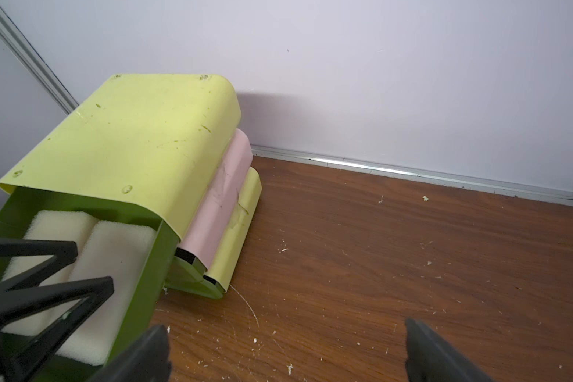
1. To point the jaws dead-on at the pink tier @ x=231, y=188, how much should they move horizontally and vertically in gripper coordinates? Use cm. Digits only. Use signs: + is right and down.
-7.1, 6.6
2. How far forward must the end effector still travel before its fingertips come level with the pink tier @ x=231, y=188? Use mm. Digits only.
267
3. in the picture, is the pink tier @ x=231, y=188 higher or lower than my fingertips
higher
